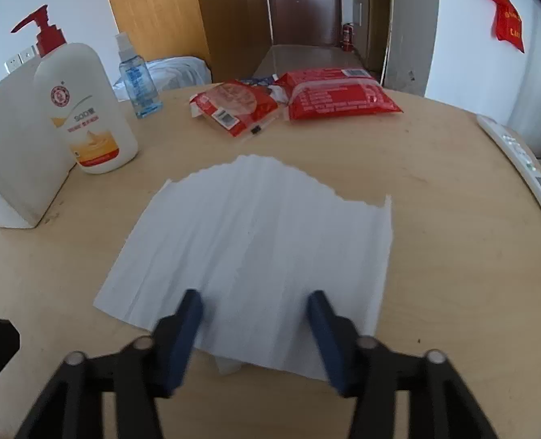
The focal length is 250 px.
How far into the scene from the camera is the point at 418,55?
1.034 metres

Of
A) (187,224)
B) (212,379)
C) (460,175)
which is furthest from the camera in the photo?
(460,175)

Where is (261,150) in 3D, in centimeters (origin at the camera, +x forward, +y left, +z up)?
(20.6, 0.7, 5.9)

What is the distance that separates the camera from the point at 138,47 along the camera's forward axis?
1.127 meters

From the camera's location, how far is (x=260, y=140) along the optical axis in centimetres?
21.5

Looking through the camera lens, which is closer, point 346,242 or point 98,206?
point 346,242

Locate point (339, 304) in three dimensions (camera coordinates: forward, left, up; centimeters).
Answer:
(11.9, -3.6, -4.3)

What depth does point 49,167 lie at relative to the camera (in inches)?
7.58

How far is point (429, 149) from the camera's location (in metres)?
0.201

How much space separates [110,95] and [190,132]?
0.094m

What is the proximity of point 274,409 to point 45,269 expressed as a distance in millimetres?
215

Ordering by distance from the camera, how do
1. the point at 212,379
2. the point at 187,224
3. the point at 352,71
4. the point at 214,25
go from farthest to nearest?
the point at 214,25, the point at 352,71, the point at 187,224, the point at 212,379

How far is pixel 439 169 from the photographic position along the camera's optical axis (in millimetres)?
184

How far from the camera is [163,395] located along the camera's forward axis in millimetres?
56

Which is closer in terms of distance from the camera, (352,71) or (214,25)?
(352,71)

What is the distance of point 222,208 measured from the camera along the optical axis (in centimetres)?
15.9

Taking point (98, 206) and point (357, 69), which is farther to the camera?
point (357, 69)

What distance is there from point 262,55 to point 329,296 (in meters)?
3.114

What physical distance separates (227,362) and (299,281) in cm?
5.7

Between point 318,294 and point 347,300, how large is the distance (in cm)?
2.2

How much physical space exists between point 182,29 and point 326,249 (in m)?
1.546

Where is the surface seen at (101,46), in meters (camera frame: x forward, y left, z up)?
(0.924, 0.959, 1.047)

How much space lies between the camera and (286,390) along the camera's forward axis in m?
0.098
